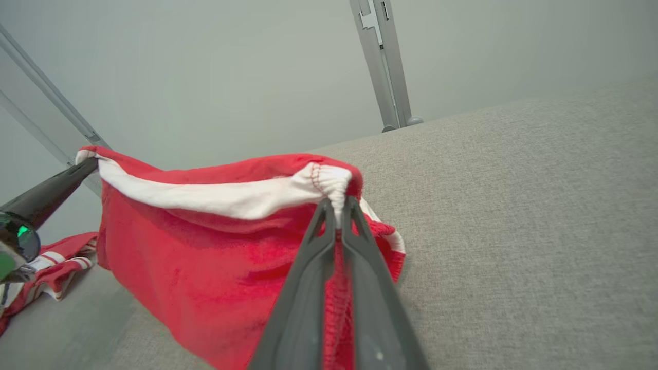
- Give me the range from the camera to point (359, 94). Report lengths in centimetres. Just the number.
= 62.4
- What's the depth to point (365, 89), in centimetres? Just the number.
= 61.4
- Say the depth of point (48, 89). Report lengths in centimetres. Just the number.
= 76.2
